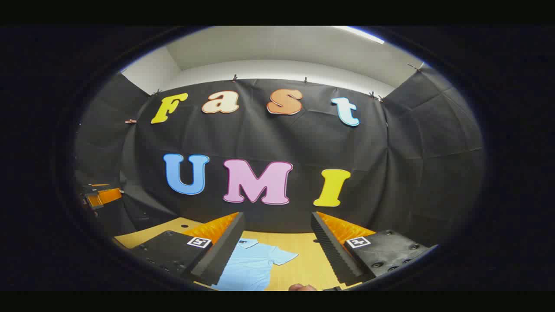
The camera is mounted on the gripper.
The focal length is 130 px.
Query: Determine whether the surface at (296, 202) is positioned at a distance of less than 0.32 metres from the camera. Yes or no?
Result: no
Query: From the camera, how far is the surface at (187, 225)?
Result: Approximately 0.642 metres.
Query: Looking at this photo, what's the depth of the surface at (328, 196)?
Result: That's 0.725 metres.
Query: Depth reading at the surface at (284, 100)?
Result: Estimated at 0.674 metres.
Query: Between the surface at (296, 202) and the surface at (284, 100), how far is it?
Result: It's about 0.672 metres.
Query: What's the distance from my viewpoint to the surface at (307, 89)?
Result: That's 0.676 metres.
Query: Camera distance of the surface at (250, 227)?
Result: 0.735 metres or so.
